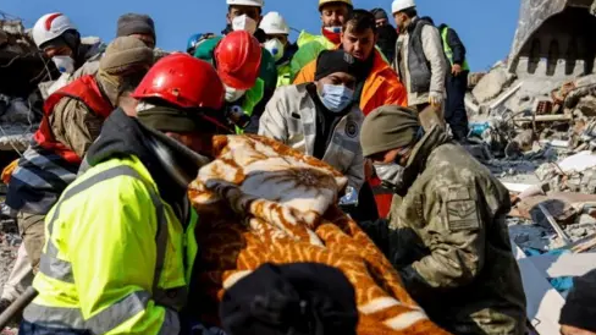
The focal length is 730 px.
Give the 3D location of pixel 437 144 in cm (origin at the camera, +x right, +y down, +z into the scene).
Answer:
(57, -9, 298)

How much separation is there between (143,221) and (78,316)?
0.35m

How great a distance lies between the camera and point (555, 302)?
13.2 feet

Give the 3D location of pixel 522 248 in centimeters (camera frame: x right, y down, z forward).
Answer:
(157, 57, 507)

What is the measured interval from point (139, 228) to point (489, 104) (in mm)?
13144

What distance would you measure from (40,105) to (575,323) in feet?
23.0

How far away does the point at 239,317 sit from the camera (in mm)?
1374

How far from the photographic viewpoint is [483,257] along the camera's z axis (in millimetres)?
2800

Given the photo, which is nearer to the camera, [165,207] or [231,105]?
[165,207]

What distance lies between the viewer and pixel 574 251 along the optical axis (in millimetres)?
4840

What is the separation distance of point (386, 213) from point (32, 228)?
6.31 feet

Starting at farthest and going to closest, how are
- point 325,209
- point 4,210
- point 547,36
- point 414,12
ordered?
point 547,36 > point 414,12 > point 4,210 > point 325,209

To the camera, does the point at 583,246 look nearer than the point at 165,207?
No

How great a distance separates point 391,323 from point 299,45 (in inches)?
162

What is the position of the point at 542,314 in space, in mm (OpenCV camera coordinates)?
(1363, 819, 4028)

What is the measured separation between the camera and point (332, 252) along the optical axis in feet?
7.96

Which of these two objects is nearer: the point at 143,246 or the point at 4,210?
the point at 143,246

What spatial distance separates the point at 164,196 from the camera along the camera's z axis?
2.14 meters

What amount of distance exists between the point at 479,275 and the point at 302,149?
4.58ft

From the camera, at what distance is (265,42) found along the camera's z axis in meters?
6.38

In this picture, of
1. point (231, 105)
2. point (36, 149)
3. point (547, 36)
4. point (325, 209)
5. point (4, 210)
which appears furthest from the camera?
point (547, 36)

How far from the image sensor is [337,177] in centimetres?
290

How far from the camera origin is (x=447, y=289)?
280cm
